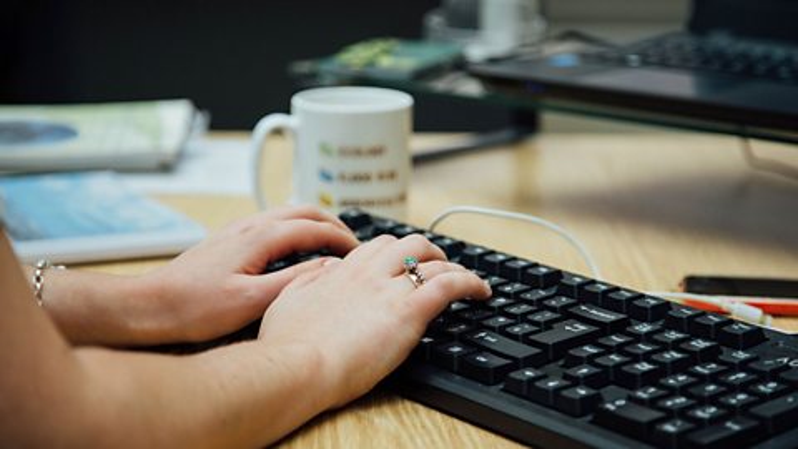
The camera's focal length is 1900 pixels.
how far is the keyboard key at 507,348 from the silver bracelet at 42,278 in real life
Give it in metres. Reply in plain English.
I get 0.32 m.

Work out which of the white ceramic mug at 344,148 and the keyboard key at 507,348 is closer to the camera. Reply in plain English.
The keyboard key.

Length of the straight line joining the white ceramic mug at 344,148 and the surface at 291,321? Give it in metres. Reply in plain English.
About 0.33 m, straight-line.

